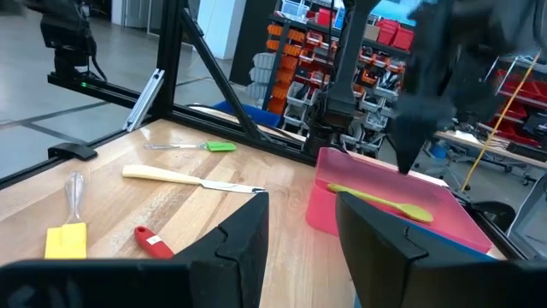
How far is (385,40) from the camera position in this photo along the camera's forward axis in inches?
74.05

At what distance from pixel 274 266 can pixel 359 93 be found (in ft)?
6.326

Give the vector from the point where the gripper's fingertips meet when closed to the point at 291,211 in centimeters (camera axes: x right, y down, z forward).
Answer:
(1.6, 6.9, 32.3)

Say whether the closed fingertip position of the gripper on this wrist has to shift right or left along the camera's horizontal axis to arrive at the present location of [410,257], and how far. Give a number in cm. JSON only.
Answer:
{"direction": "right", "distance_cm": 1.8}

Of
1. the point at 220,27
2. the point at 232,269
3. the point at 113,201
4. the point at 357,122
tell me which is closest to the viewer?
the point at 232,269

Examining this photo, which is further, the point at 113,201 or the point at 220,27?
the point at 220,27

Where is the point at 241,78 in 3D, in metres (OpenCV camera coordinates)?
(-0.466, -1.082, 3.908)

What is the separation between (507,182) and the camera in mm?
3761

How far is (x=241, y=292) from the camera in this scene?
0.061 metres

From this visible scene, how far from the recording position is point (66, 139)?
1.773m

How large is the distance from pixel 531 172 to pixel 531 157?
9.117ft

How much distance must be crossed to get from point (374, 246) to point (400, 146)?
0.313 m

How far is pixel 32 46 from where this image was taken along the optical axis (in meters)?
3.281

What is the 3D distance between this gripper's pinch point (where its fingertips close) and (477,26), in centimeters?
28.3

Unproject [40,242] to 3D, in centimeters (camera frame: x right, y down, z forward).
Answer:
(-22.7, 8.5, 26.7)

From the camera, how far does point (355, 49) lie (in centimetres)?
53.4

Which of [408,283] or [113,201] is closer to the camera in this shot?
[408,283]

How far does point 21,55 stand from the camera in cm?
293.9

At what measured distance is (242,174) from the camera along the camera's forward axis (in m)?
0.492

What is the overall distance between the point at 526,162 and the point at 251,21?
3284mm

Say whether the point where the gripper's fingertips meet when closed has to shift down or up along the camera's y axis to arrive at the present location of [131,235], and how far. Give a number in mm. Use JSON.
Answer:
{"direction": "down", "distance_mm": 70}

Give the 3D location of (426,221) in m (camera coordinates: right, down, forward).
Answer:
(0.262, 0.114, 0.478)

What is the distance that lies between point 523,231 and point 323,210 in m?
3.022

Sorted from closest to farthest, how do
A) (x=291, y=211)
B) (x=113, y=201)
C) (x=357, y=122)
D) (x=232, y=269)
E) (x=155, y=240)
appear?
(x=232, y=269) < (x=155, y=240) < (x=113, y=201) < (x=291, y=211) < (x=357, y=122)

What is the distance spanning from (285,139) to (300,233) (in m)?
0.314

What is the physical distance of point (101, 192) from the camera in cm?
35.3
